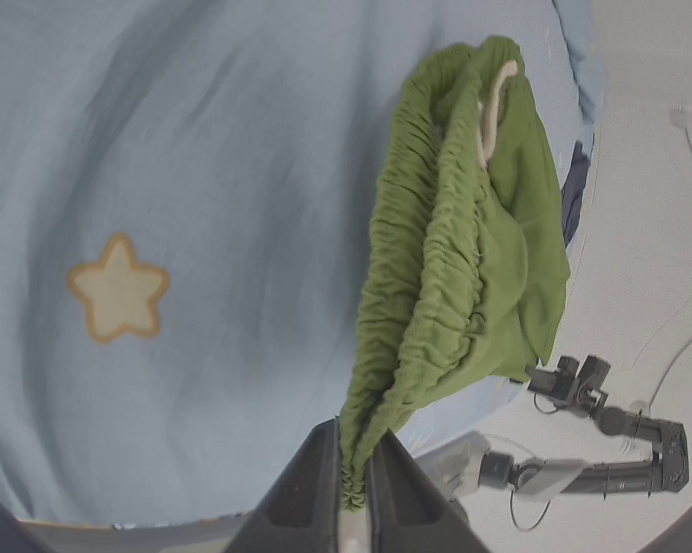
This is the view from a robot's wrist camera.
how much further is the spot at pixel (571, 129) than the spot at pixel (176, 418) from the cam Approximately 371 mm.
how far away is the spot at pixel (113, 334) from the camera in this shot Approximately 76 mm.
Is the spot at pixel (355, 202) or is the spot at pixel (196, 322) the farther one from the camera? The spot at pixel (355, 202).
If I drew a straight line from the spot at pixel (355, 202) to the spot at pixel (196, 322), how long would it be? Approximately 92 mm.
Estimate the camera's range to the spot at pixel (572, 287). Approximately 769 mm.
